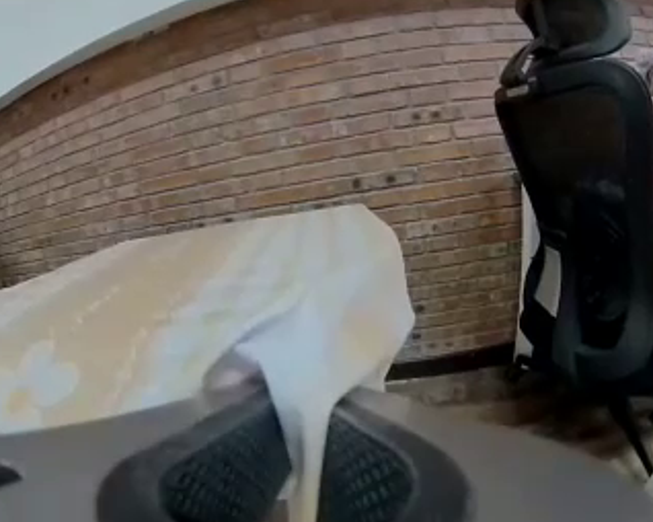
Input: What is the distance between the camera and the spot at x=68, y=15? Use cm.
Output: About 64.4 cm from the camera.
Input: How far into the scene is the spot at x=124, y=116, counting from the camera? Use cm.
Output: About 90.6 cm.
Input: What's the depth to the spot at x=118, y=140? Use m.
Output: Roughly 0.943 m from the viewpoint.
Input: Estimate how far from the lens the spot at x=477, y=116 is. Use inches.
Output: Roughly 33.5 in.
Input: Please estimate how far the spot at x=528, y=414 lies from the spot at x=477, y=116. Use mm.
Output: Close to 1059 mm.
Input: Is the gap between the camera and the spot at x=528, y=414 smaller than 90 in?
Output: yes
